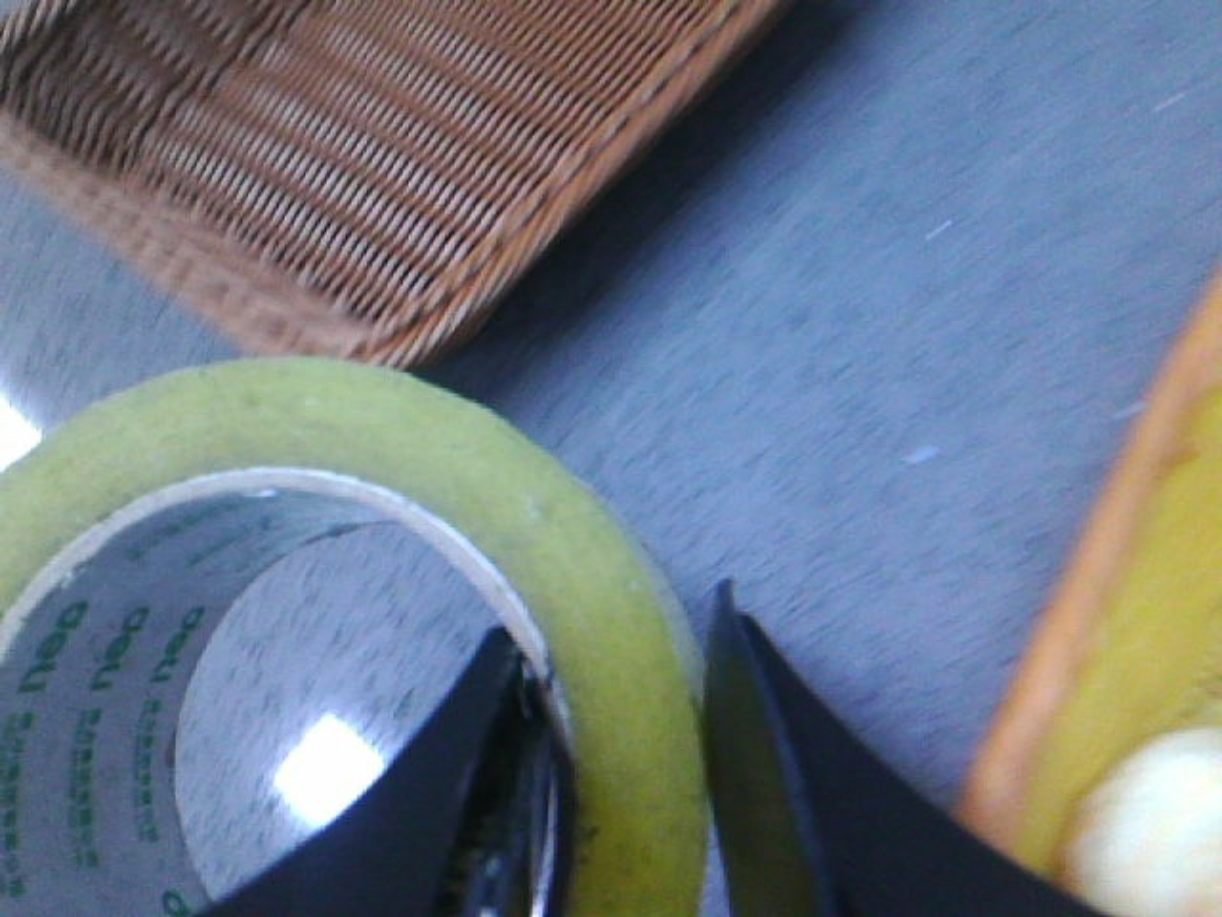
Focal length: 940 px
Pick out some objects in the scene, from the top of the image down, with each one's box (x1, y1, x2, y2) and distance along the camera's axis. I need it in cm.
- brown woven basket: [0, 0, 783, 365]; 38.4 cm
- yellow tray: [960, 285, 1222, 877]; 23.7 cm
- white round object: [1065, 728, 1222, 917]; 19.7 cm

